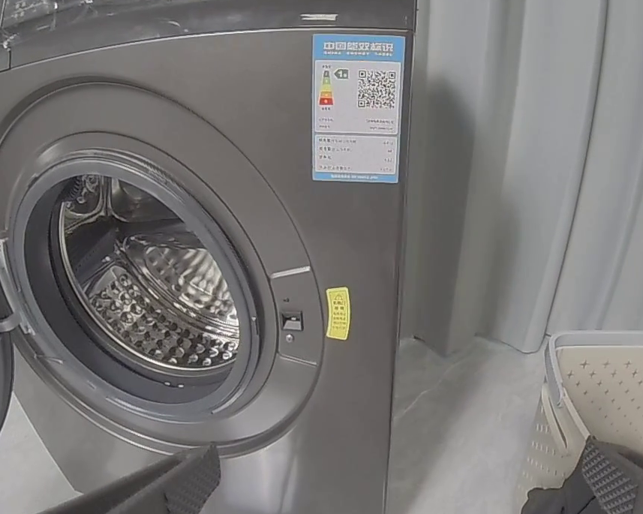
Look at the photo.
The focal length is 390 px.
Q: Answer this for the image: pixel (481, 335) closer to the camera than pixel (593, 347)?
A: No
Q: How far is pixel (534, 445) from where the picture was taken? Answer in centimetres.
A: From where the picture was taken, pixel (534, 445) is about 50.1 cm away.
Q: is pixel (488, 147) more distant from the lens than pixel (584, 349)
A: Yes
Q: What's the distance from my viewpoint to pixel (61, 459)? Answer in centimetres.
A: From where the picture was taken, pixel (61, 459) is about 58.8 cm away.
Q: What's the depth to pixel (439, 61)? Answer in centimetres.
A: Looking through the camera, pixel (439, 61) is about 76.1 cm away.
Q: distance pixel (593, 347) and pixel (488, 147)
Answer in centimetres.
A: Between pixel (593, 347) and pixel (488, 147), the distance is 47.9 cm.
